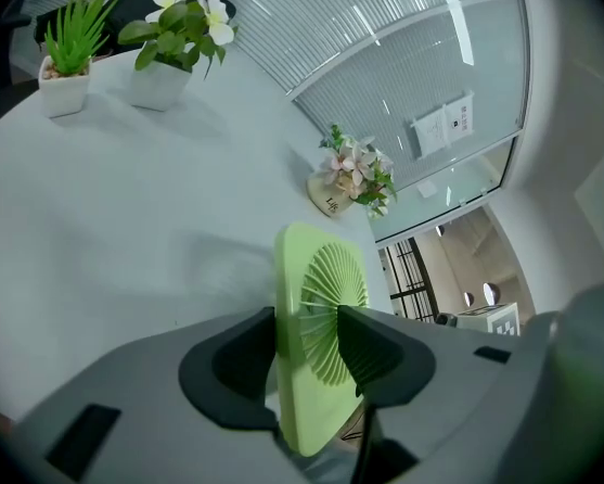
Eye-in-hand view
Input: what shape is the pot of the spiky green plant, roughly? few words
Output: square, tapering toward the bottom
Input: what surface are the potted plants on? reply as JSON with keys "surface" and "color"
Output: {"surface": "table", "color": "white"}
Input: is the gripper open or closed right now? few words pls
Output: closed around an object
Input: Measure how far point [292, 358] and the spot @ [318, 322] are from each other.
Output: 28 mm
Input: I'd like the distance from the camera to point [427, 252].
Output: 5006 mm
